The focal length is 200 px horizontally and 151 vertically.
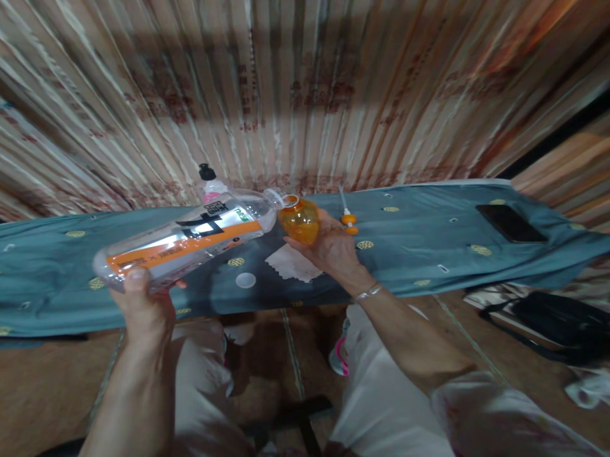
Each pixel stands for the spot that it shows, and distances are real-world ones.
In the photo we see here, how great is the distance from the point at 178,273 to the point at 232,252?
0.256 metres

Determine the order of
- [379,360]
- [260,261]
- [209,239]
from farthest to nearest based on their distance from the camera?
[260,261]
[379,360]
[209,239]

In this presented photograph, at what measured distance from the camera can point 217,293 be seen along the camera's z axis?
0.378 metres

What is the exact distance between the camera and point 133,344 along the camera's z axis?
18.1 centimetres

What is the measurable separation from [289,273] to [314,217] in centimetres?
18.7

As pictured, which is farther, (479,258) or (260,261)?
(479,258)

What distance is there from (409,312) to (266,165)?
97.1cm

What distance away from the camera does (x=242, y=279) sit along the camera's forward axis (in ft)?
1.293

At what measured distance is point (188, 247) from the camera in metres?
0.200

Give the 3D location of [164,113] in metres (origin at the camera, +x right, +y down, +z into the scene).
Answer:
(-0.506, -0.553, 0.677)

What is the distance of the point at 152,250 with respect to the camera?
182 mm

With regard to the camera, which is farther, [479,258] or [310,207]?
[479,258]

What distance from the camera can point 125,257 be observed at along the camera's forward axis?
175mm

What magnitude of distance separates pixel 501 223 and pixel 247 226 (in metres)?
1.191

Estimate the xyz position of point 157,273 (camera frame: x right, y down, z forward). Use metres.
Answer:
(-0.156, 0.063, 0.190)

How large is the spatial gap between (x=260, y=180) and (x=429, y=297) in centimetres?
103.4

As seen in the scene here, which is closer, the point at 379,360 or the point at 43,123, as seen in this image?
the point at 379,360

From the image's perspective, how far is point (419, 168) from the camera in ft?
3.750

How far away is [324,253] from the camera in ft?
1.008

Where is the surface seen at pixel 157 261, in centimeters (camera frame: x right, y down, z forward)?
(-15.2, 4.5, 18.6)

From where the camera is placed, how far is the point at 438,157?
111.3 centimetres

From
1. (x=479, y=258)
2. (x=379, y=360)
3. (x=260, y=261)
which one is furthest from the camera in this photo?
(x=479, y=258)

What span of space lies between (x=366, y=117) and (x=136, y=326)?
1.052 m
